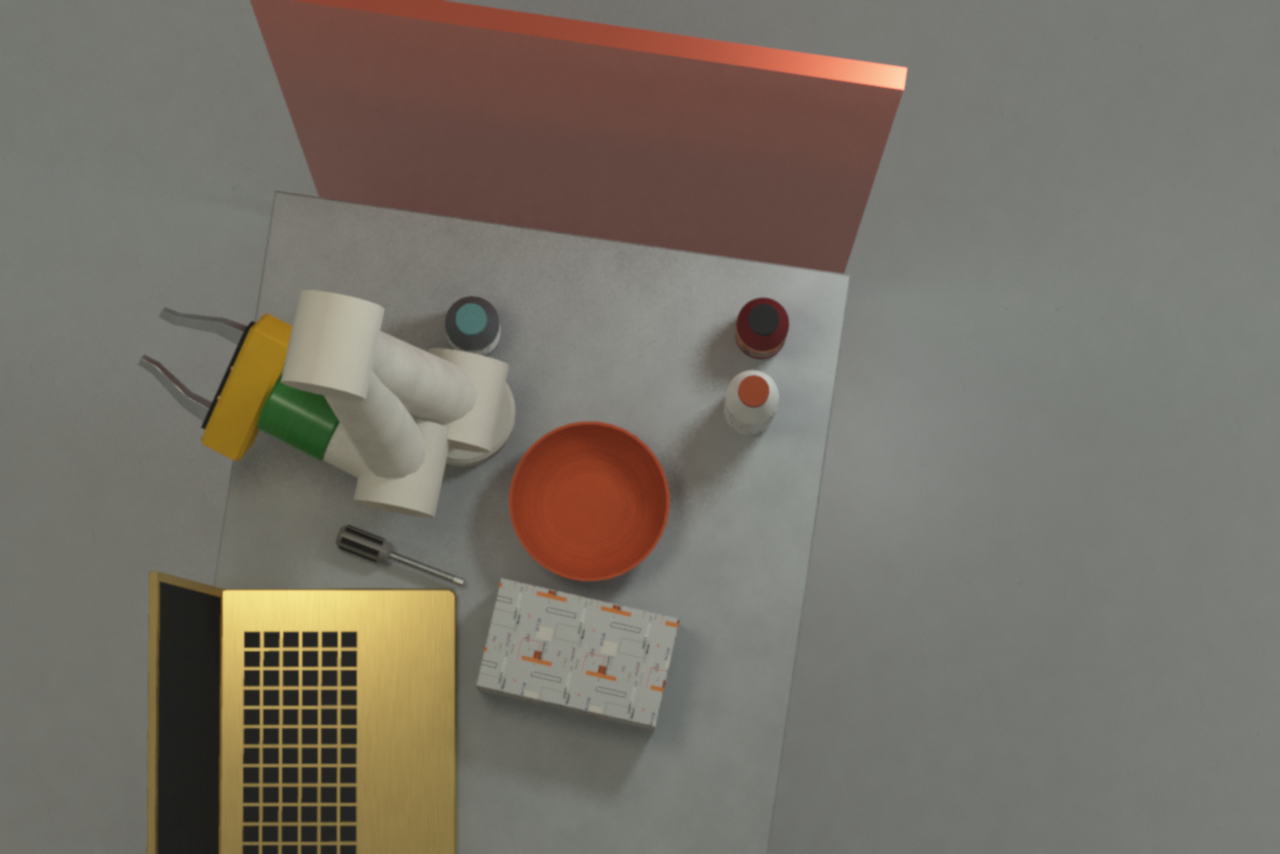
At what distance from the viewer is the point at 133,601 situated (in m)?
6.068

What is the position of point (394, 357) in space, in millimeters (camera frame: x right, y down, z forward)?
(-228, -65, 4852)

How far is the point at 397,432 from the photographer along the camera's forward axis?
4.914 metres

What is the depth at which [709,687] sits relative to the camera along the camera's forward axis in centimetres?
513.8

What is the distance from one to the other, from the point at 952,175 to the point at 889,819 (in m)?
0.758

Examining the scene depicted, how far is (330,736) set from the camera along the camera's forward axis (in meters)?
5.117

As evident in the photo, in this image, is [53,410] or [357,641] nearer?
[357,641]

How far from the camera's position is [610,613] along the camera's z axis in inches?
199.98

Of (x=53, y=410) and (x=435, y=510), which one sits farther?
(x=53, y=410)

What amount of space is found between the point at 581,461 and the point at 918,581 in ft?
3.303

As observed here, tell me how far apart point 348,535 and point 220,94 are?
1141 millimetres

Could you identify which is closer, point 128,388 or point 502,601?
point 502,601

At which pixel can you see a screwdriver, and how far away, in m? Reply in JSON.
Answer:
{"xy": [383, 551], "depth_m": 5.127}

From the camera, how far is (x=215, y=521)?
6079 millimetres

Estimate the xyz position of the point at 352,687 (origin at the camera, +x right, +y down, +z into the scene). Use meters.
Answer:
(-0.282, 0.255, 5.124)

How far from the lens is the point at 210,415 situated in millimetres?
5030

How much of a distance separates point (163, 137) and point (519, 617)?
4.115ft

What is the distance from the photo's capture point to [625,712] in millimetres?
5069
